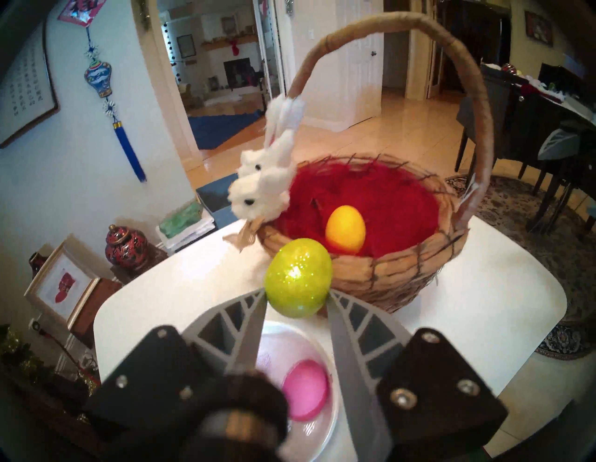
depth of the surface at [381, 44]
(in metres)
2.763 metres
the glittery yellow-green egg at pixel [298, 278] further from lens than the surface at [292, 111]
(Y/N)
N
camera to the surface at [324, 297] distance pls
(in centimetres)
12.2 centimetres
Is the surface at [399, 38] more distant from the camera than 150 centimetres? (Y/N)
Y
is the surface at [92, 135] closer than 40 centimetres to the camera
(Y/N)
N
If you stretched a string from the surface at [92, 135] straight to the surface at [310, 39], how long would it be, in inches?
104.9 inches
